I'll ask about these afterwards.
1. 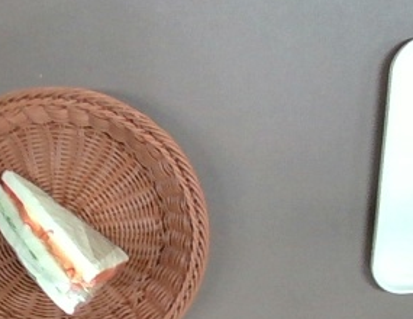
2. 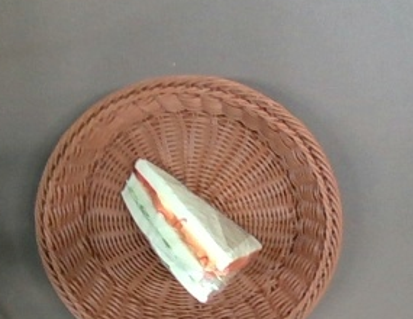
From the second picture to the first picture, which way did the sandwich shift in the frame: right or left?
left
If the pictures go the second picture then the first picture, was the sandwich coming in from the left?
no
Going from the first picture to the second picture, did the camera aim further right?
no
